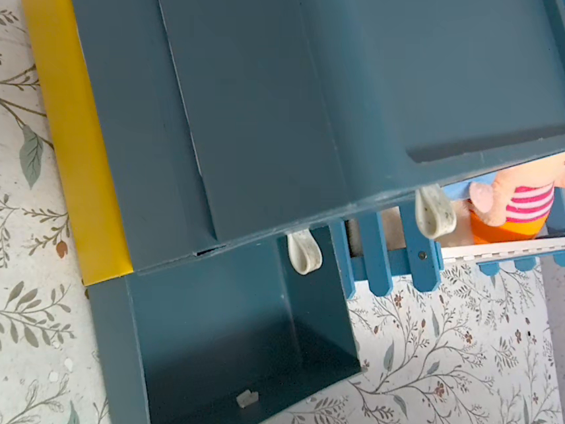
**Question:** Along the viewing direction, how far away is point column 398, row 415 (cm)?
**Answer:** about 46.7 cm

**Question:** What distance is point column 386, row 261 from the camera at (cm)?
**Answer:** about 41.5 cm

**Question:** What distance separates point column 532, row 376 from the camera (cm)?
**Answer:** about 69.7 cm

**Question:** In terms of distance to the camera, which is greater: point column 185, row 187 or point column 259, row 188?
**Answer:** point column 185, row 187

**Question:** Point column 74, row 89 — depth (cm)?
**Answer:** about 23.7 cm

